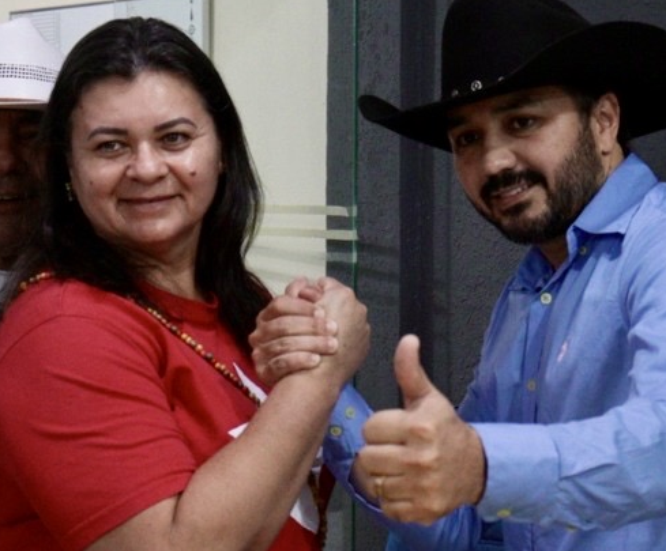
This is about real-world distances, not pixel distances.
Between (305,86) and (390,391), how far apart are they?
898 millimetres

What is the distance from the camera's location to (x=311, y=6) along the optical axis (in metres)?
3.30

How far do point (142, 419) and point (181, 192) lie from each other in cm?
35

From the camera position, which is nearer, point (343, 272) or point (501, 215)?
point (501, 215)

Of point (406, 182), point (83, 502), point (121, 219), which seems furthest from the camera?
point (406, 182)

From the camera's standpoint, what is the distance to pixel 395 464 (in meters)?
1.07

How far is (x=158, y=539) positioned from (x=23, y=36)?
3.91 feet

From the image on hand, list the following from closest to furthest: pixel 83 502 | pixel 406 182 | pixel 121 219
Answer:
pixel 83 502, pixel 121 219, pixel 406 182

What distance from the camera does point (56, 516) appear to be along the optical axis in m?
1.30

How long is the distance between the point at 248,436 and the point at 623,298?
20.8 inches

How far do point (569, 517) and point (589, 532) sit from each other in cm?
39

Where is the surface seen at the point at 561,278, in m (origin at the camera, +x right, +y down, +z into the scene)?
(0.33, 0.00, 1.67)

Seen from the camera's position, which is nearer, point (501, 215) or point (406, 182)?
point (501, 215)

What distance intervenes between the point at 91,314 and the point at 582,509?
2.03 ft

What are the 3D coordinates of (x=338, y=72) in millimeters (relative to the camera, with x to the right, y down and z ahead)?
(15, -569, 3265)

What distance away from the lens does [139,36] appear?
1536mm

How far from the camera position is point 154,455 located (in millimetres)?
1315

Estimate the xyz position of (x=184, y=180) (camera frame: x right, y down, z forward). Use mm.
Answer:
(-196, -126, 1542)

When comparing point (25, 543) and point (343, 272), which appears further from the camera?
point (343, 272)

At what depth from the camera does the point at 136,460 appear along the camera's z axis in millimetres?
1301

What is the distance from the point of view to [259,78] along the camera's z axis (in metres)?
3.39

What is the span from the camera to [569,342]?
157 cm

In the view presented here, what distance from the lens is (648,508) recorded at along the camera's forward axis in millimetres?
1167
